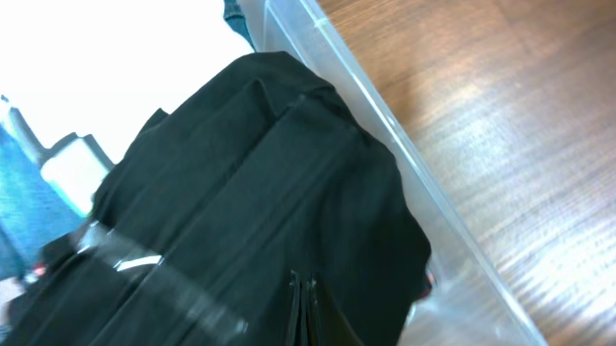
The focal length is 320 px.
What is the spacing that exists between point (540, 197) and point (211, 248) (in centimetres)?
31.4

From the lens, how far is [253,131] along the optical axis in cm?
15.4

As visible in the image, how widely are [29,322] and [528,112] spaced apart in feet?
1.342

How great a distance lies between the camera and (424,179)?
167 millimetres

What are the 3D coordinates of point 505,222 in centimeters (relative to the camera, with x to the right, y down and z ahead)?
(18.7, 4.7, 30.2)

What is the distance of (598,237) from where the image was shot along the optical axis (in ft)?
0.994

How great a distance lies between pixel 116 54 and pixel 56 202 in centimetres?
10.4

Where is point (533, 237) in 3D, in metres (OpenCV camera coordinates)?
(0.213, 0.061, 0.300)

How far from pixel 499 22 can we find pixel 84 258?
412mm

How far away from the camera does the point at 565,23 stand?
0.342 meters

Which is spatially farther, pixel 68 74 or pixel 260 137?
pixel 68 74

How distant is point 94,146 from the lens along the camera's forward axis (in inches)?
6.94

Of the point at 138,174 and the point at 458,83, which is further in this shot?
the point at 458,83

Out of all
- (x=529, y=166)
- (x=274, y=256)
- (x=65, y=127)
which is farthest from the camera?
(x=529, y=166)

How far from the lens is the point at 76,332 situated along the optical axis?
0.132 m

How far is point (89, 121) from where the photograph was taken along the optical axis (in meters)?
0.180

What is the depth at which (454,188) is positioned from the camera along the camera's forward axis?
1.002ft

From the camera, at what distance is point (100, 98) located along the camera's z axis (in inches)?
7.23

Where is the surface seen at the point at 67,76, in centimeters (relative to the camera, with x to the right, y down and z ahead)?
(-13.8, -5.5, 18.1)

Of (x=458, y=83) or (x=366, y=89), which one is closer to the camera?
(x=366, y=89)

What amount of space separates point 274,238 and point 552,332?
298mm

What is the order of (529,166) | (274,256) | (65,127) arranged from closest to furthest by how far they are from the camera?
(274,256) → (65,127) → (529,166)

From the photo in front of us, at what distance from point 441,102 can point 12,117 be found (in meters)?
0.334
